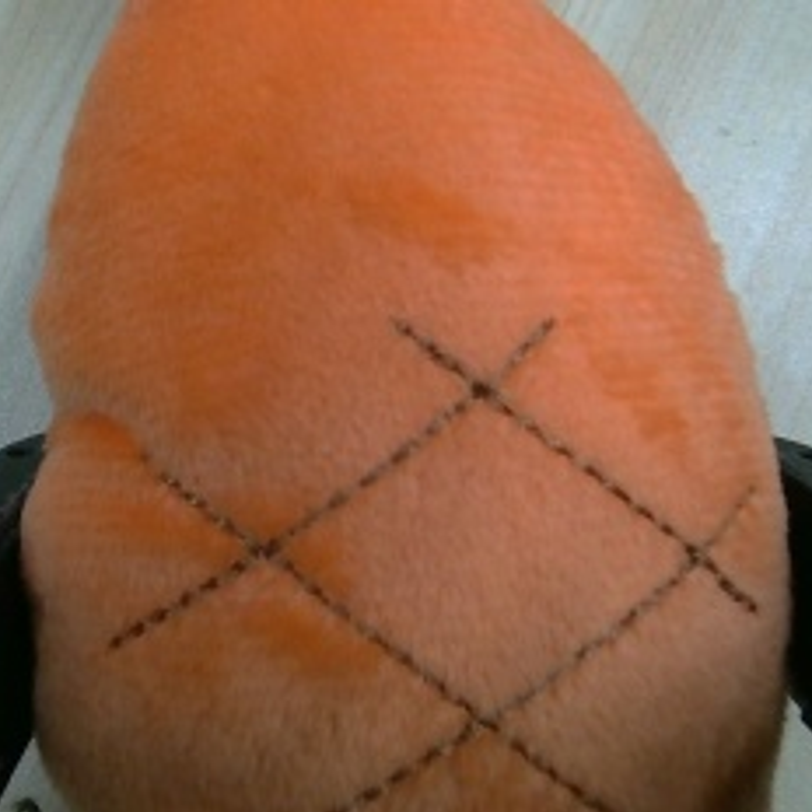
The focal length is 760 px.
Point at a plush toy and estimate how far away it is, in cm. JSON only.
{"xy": [400, 435], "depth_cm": 5.4}
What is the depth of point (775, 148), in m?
0.114
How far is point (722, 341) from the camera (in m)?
0.061
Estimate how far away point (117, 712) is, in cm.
6.0
